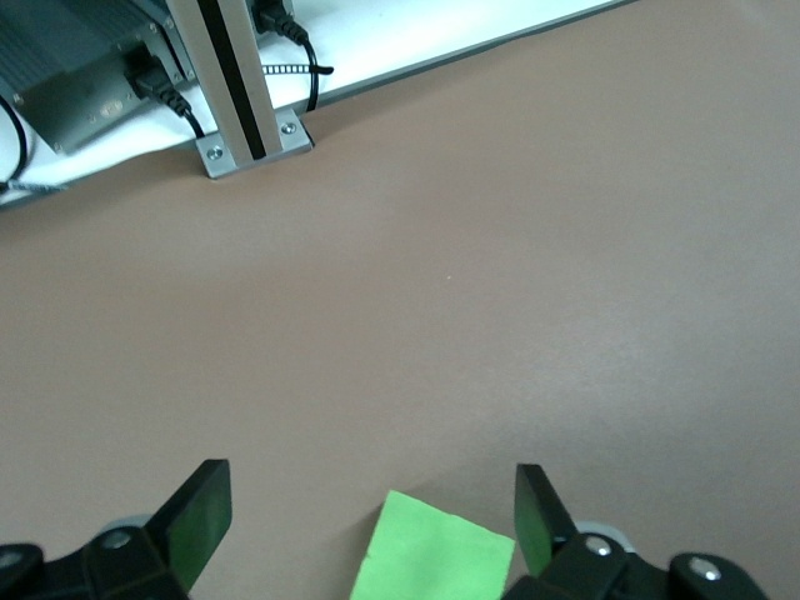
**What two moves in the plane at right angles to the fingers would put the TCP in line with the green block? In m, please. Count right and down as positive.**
(0.020, 0.047)

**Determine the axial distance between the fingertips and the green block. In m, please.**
0.038

